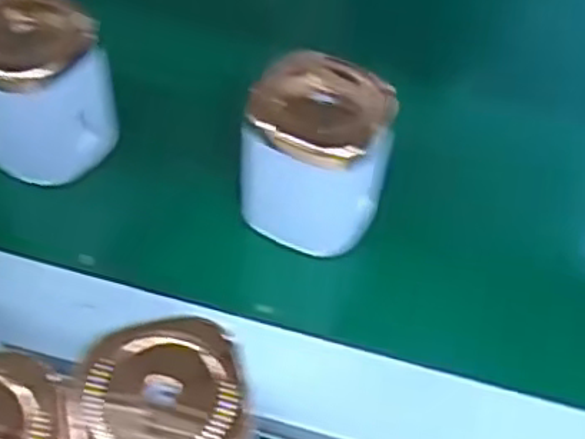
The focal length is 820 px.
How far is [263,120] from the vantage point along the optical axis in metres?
0.332

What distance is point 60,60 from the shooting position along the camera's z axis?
13.79 inches

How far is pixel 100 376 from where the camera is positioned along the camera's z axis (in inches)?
10.17

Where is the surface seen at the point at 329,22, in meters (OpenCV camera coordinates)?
(0.031, -0.165, 0.677)

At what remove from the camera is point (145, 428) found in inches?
11.53

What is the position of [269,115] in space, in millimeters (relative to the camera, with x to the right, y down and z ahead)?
(-9, -42, 332)

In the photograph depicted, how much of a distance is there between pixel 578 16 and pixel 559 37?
2.5cm

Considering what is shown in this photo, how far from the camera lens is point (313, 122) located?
13.18 inches

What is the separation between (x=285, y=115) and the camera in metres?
0.332

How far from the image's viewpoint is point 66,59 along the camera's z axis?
352mm

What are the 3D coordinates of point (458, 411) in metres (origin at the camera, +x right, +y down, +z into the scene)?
(0.067, 0.076, 0.334)

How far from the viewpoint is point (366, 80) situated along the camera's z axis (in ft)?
1.103

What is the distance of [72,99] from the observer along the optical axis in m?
0.366

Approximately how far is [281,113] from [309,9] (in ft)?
1.175
